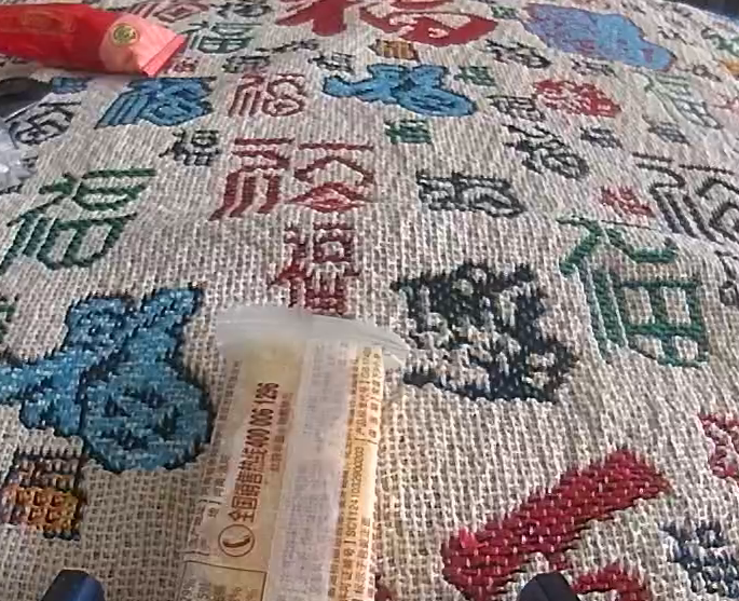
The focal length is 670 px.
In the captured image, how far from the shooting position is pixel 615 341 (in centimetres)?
16.8

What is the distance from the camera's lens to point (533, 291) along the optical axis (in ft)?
0.578

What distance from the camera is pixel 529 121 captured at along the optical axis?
25.3cm

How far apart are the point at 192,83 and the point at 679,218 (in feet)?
0.649

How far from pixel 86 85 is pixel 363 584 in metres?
0.254

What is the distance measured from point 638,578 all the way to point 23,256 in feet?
0.600

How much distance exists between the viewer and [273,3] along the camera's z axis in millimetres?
348

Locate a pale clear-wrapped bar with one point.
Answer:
(286, 569)

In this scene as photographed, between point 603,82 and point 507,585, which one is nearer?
point 507,585

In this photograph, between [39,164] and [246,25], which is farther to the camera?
[246,25]

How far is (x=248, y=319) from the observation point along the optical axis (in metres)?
0.161

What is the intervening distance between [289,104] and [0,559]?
0.646 feet

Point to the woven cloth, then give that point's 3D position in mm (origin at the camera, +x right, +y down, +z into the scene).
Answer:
(637, 364), at (70, 14, 163)

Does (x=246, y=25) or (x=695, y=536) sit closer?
(x=695, y=536)

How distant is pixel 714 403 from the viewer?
0.155 metres

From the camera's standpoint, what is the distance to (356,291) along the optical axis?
0.173 m

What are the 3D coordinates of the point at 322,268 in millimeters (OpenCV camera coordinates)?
(-12, -9, 176)

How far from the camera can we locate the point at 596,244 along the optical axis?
7.39 inches

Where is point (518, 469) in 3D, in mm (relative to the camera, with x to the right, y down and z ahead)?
(32, 35, 136)
